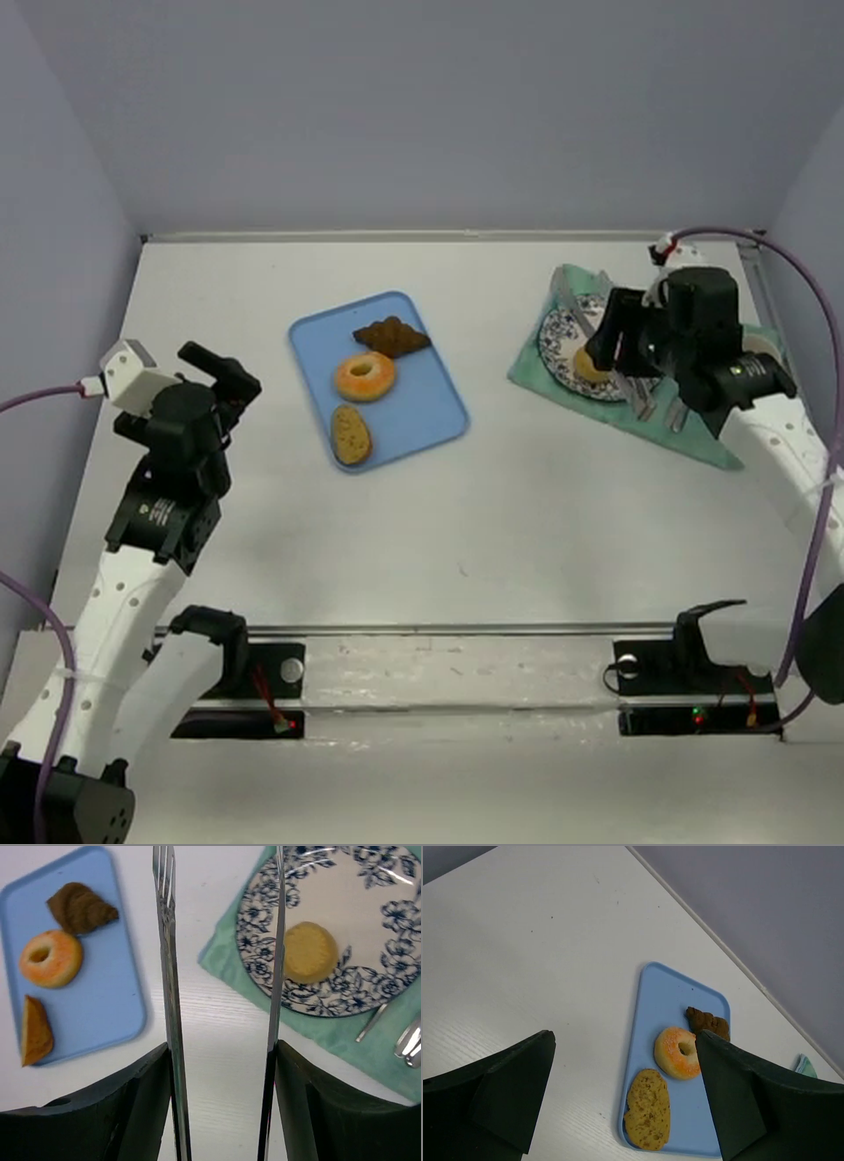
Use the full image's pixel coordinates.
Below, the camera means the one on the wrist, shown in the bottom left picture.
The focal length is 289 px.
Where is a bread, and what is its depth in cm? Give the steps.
Position in the image: (309, 952)
Edge pixels: (310, 983), (311, 922)
Span in pixels = sqrt((311 - 310)^2 + (983 - 922)^2) = 61 px
Physical span ≈ 6.4 cm
Distance = focal length * physical span / span in pixels = 289 * 6.4 / 61 = 30.3 cm
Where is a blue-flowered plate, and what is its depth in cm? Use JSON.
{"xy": [349, 902], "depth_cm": 32.6}
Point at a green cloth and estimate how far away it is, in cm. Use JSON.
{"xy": [328, 1039], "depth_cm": 32.6}
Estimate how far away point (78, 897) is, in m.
0.389
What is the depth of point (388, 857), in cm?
30.9
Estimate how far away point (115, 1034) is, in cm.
40.2
